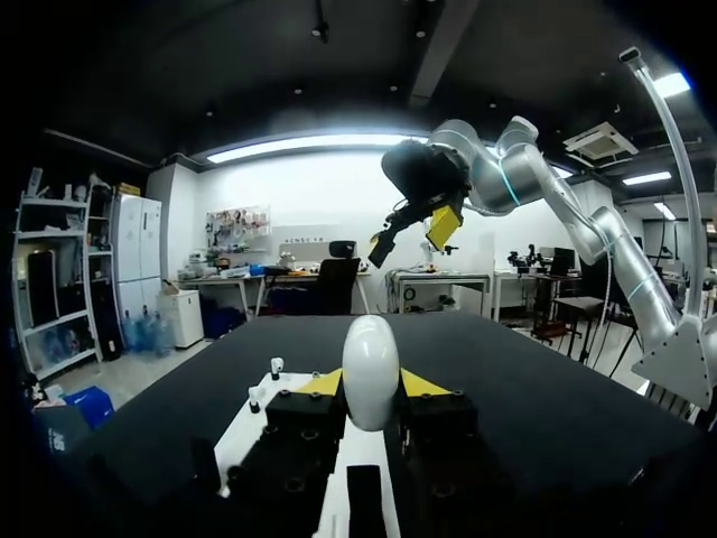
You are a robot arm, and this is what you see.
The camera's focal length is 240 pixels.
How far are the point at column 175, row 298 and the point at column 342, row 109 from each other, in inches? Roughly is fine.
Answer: 122 inches
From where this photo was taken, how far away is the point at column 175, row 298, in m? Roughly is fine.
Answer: 1.84 metres
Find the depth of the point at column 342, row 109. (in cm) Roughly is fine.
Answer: 254 centimetres
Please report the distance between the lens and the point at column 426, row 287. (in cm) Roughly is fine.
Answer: 319 centimetres
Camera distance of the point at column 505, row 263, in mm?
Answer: 3178 millimetres
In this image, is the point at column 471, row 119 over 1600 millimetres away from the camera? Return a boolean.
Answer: true
